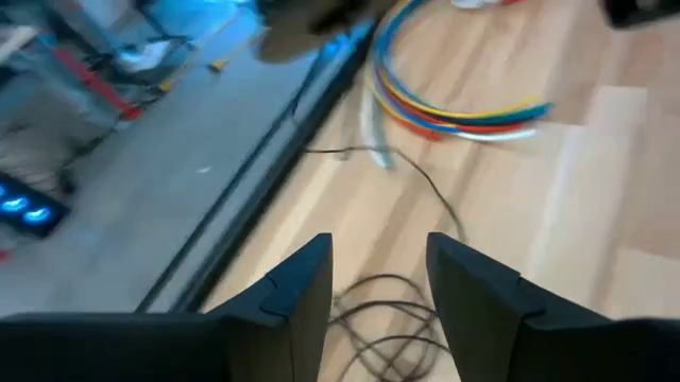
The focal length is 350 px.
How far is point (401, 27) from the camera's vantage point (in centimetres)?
50.2

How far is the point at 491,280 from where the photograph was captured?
71 mm

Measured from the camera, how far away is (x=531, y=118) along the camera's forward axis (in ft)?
1.072

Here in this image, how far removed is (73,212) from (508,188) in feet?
8.479

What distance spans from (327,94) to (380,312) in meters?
0.293

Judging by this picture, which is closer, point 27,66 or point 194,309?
point 194,309

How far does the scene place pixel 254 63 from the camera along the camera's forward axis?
239.9 cm

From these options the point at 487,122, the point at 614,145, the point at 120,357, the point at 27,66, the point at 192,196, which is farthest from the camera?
the point at 27,66

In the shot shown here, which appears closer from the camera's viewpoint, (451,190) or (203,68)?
(451,190)

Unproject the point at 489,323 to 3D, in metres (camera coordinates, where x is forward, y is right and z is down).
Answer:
(0.067, 0.029, 0.025)

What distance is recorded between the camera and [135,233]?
1.773 meters

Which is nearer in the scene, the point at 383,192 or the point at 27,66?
the point at 383,192

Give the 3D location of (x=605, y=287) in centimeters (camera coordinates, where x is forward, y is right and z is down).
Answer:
(23.5, 18.1, 6.4)

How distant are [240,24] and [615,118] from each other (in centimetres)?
310.8

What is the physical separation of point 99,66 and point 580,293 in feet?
11.758

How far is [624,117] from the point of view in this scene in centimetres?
29.9

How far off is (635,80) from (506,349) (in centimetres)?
37.5

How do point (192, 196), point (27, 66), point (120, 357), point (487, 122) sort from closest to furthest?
point (120, 357) < point (487, 122) < point (192, 196) < point (27, 66)

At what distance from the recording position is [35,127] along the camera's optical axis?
8.374ft

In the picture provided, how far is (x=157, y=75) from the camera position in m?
2.751

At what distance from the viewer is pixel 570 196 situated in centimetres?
27.8

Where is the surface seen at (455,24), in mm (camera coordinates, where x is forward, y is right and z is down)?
(461, 151, -229)

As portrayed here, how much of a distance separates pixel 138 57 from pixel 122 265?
81.80 inches
